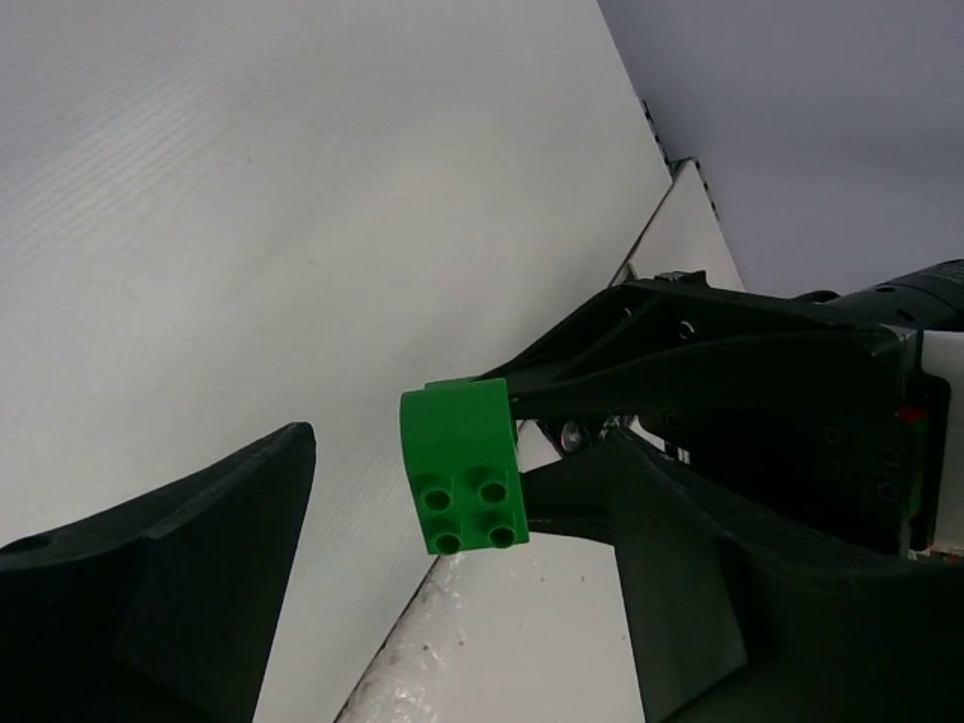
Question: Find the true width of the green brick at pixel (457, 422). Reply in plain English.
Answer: The green brick at pixel (457, 422) measures 3.1 centimetres across.

